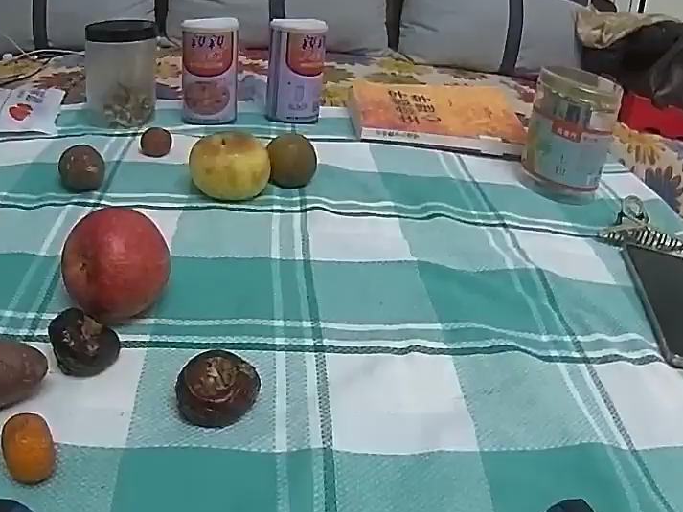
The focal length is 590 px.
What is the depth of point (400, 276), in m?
0.41
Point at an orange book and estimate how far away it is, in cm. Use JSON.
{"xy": [434, 112], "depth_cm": 65.1}
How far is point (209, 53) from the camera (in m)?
0.59
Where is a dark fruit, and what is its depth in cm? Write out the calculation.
Position in the image: (218, 387)
Endpoints: (179, 372), (251, 408)
Size in pixels = √((251 − 179)² + (408 − 372)²) = 80 px
True size ≈ 4.0 cm
Distance from the camera = focal length × true size / size in pixels = 590 × 4.0 / 80 = 29.5 cm
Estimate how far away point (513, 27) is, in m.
1.26
